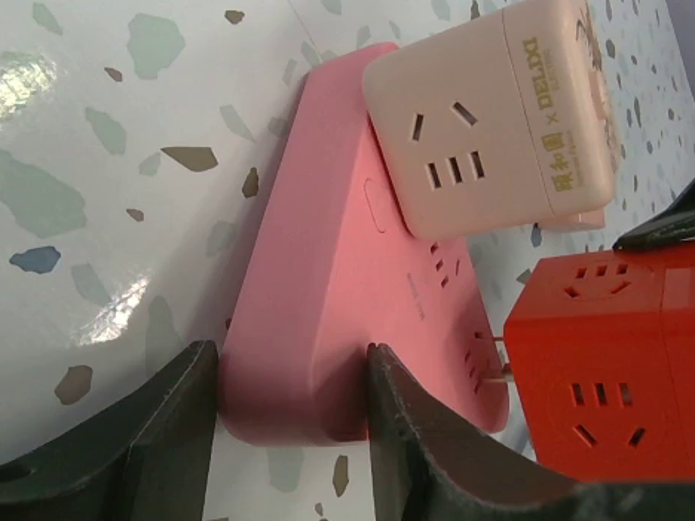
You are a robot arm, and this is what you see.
<question>Does a 12 centimetres opening suffice to grasp the plug seen at 492,112 across its width?</question>
<answer>Yes</answer>
<question>depth from camera for the plug seen at 492,112</question>
<answer>15.0 centimetres</answer>
